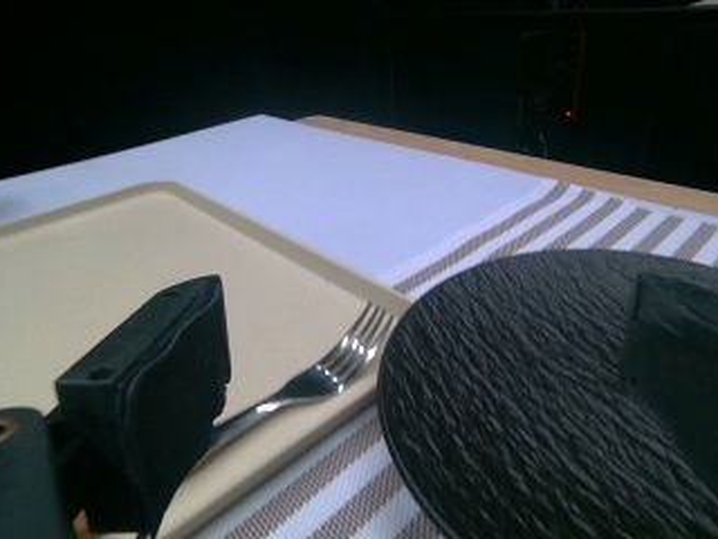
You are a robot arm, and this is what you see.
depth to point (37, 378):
25.9cm.
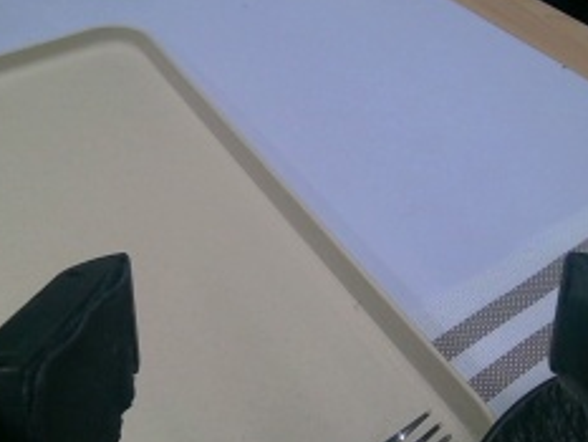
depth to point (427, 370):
22.4cm.
